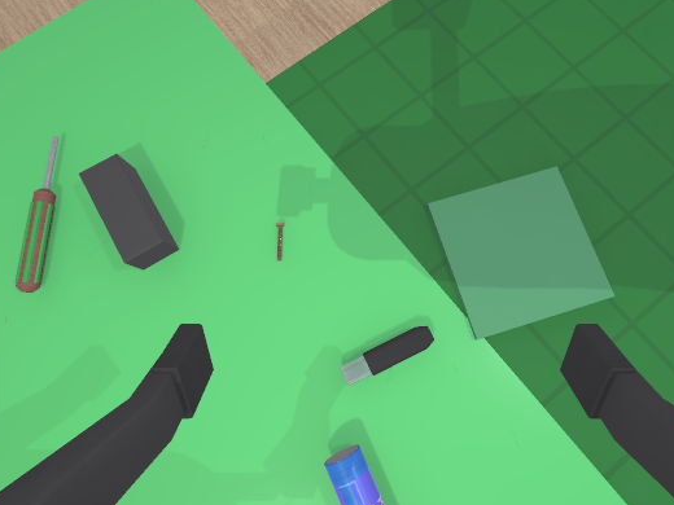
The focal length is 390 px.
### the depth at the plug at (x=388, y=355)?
approx. 8.5 in

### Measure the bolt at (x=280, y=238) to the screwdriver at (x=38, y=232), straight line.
approx. 5.7 in

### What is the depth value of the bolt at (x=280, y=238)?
approx. 9.6 in

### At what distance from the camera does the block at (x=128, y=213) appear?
approx. 9.1 in

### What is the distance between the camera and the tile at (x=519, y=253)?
approx. 9.2 in

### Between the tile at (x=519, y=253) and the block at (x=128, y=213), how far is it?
approx. 9.2 in

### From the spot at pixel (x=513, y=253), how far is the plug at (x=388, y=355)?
approx. 4.0 in

